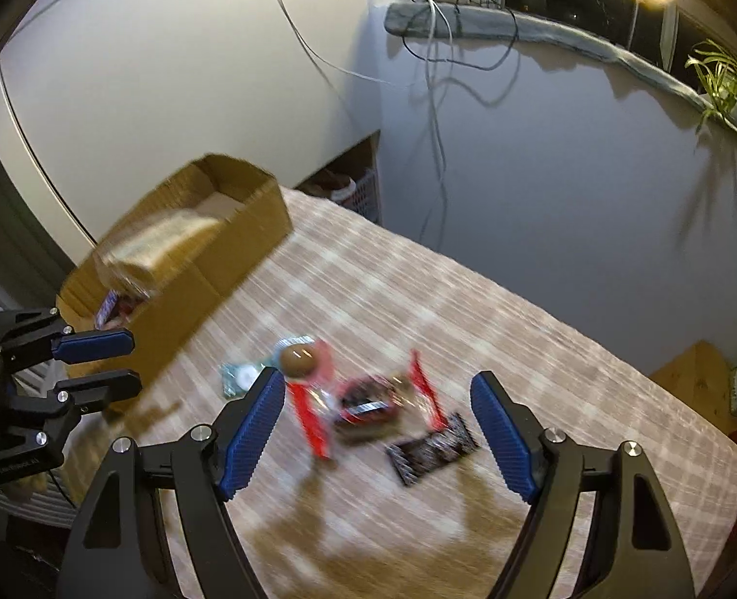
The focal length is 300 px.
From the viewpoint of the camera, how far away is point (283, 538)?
14.0 centimetres

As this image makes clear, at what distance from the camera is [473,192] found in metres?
0.619

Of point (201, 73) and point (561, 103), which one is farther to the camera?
point (561, 103)

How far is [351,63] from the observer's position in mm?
458

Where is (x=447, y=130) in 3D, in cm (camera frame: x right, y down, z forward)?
(16.4, -35.5, 54.1)

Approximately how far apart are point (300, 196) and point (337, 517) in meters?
0.301

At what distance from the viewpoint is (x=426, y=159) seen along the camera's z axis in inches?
24.98

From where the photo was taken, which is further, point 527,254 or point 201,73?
point 527,254

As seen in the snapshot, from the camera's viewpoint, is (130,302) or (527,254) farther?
(527,254)

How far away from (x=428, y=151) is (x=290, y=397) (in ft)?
2.011

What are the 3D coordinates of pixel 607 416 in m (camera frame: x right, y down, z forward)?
(0.173, 0.086, 0.153)

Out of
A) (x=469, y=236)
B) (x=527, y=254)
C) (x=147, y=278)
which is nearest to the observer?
(x=147, y=278)

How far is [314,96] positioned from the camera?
450mm

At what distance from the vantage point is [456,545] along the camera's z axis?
130mm

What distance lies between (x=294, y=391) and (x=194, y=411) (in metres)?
0.095

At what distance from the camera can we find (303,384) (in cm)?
19.8

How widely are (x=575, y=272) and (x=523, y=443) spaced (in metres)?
0.659

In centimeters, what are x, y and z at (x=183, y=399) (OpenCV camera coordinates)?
(-14.9, 8.0, 19.7)

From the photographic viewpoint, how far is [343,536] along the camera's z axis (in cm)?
14.1

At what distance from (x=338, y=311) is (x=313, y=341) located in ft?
0.104

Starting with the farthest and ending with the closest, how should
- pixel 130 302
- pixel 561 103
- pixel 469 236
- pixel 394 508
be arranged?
pixel 469 236 > pixel 561 103 > pixel 130 302 > pixel 394 508

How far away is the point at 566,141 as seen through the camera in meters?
0.386

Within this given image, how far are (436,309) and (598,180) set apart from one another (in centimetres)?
46.0
